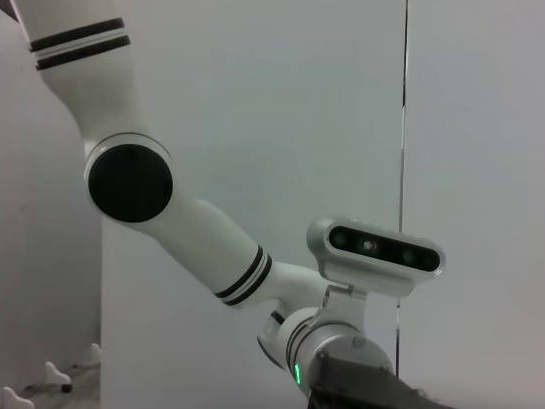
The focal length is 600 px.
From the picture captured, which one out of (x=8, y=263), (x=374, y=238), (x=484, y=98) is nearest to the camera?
(x=374, y=238)

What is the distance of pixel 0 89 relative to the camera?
2463mm

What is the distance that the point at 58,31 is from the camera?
0.413m

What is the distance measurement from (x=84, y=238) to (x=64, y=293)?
0.982 feet

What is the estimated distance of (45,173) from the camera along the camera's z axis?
110.18 inches

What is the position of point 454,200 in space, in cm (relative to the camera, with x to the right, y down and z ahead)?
(21.7, -0.5, 71.2)

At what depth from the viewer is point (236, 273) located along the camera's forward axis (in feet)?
1.535

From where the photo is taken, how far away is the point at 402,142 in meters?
0.718

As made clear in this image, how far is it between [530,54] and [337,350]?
497mm

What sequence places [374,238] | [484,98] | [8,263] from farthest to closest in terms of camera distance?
1. [8,263]
2. [484,98]
3. [374,238]

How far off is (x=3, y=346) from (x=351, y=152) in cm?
234.1

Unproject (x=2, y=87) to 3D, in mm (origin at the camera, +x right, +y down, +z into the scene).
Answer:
(-1077, -467, 2470)

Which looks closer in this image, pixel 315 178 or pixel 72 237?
pixel 315 178

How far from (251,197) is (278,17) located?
221 millimetres

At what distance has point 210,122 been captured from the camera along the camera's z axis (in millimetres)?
747

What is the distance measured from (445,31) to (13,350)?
2525 millimetres

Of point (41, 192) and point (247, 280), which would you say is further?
point (41, 192)

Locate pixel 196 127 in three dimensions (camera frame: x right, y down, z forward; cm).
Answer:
(-9.5, -9.5, 74.9)

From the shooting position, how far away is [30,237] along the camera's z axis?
8.973ft

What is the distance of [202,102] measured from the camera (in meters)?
0.748

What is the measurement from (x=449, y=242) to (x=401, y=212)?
0.219ft

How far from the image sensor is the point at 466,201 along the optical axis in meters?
0.710
